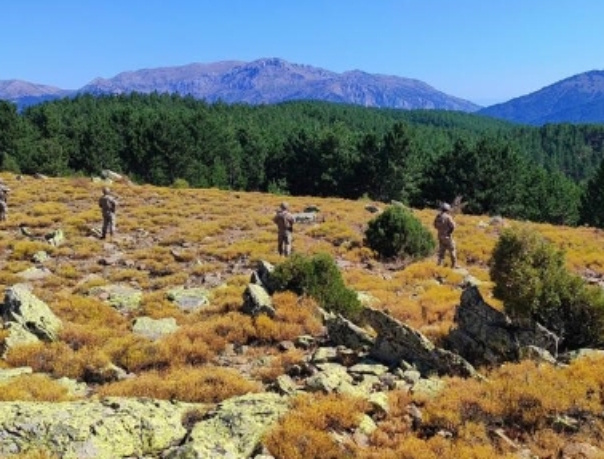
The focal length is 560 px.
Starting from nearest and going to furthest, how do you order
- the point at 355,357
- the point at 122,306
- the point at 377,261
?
the point at 355,357 → the point at 122,306 → the point at 377,261

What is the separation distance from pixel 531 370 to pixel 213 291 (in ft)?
35.9

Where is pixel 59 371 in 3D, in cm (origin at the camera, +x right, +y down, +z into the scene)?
(-502, 294, 1195)

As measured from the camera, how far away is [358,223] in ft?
111

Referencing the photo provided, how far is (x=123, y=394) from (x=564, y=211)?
2970 inches

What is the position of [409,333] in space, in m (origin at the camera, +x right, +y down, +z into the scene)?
(2.33, 2.23, 12.24)

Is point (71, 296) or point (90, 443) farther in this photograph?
point (71, 296)

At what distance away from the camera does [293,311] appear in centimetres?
1545

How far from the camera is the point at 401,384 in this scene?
35.9 feet

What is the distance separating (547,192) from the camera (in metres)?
75.2

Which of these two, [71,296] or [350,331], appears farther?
[71,296]

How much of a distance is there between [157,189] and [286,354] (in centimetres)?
4123

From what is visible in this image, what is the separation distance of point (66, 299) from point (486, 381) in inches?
499

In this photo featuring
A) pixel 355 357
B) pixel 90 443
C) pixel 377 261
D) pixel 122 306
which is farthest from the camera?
pixel 377 261

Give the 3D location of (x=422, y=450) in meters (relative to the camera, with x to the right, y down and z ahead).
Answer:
(1.73, 3.14, 8.18)

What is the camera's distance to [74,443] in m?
8.10

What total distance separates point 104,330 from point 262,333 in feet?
13.3

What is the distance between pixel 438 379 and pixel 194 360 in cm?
541

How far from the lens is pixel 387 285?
20018 mm

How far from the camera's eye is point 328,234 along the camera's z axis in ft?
98.8

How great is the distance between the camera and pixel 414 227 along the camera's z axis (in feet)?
83.8

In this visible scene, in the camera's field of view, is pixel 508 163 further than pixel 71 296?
Yes

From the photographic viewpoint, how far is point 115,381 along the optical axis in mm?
11606
